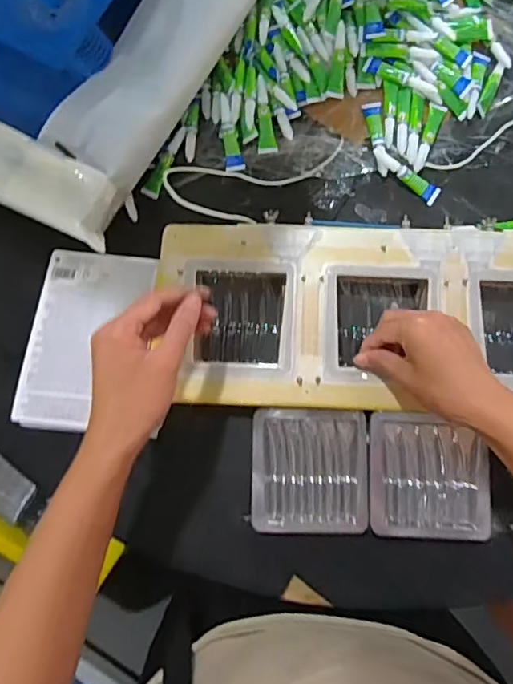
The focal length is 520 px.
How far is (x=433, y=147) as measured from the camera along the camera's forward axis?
524mm

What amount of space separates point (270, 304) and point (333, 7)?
0.33 metres

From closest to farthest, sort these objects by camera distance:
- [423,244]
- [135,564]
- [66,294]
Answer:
[423,244] → [66,294] → [135,564]

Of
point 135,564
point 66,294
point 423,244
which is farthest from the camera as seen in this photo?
point 135,564

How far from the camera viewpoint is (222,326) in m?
0.51

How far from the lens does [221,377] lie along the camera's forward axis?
0.50 meters

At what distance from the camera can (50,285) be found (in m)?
0.55

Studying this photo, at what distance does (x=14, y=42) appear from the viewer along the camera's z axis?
434 millimetres

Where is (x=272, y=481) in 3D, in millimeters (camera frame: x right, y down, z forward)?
(18, 119, 508)

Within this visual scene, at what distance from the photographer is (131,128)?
47.4cm

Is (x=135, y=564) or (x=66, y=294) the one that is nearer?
(x=66, y=294)

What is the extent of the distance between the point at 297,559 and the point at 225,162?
0.40 meters

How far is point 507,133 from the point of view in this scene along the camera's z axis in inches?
20.37

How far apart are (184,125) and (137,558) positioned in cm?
61.7

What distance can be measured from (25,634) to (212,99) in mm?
479

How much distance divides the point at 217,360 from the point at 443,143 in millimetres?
329

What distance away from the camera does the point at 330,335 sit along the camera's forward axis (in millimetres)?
491

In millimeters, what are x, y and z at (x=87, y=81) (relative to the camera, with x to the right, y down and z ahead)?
(-158, -249, 471)

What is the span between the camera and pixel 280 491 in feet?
1.67

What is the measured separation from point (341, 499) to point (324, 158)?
0.34m

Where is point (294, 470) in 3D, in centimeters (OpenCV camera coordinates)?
(3.8, 10.9, 50.8)

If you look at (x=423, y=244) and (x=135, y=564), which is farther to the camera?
(x=135, y=564)
